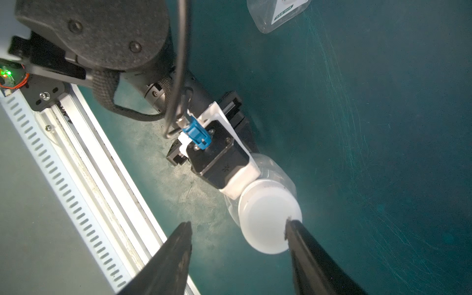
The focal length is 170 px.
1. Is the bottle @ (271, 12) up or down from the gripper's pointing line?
Shift up.
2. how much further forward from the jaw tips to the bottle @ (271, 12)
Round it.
21 cm forward.
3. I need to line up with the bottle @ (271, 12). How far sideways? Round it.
Just about 4 cm right.
